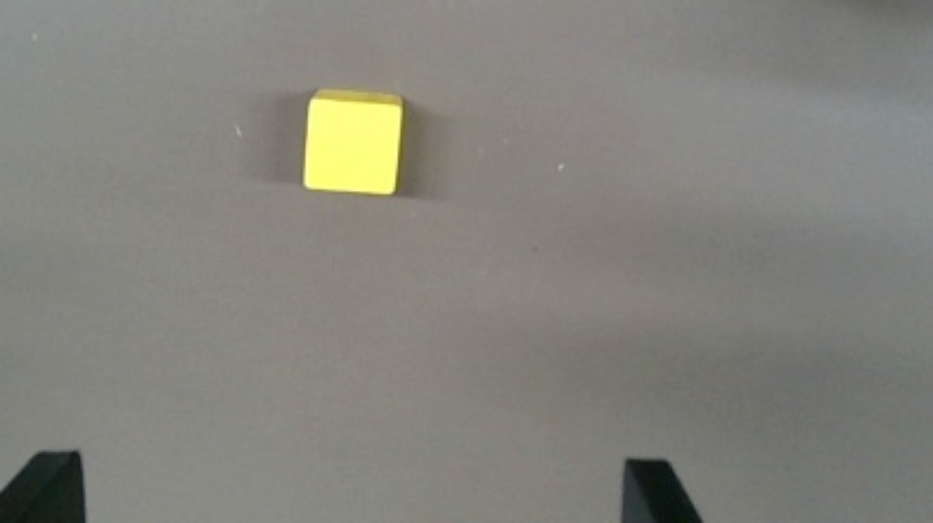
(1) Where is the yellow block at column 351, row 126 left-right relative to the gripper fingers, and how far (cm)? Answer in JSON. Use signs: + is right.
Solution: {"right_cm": -2.4}
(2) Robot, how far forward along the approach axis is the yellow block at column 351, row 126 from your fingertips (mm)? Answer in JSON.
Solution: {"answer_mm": 335}
